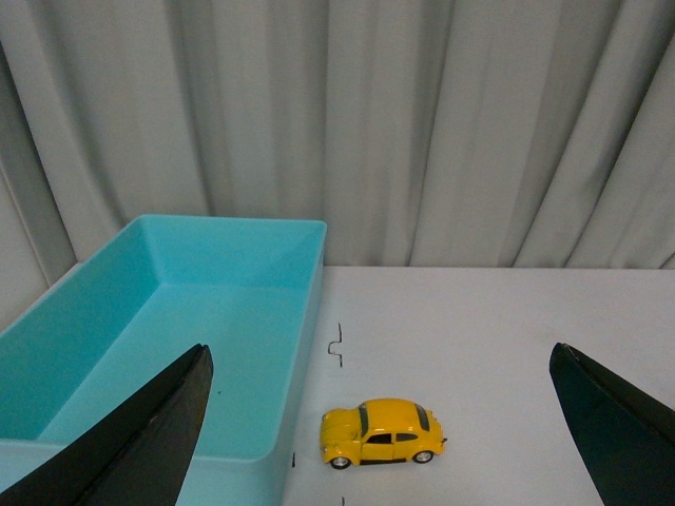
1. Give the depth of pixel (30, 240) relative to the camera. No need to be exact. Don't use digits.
Fifty-three centimetres.
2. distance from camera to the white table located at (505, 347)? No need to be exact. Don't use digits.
Forty-eight centimetres.
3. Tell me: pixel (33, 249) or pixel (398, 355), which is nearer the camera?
Pixel (398, 355).
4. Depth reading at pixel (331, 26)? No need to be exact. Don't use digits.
Forty-three centimetres.
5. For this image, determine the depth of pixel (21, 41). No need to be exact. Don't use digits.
Forty-three centimetres.
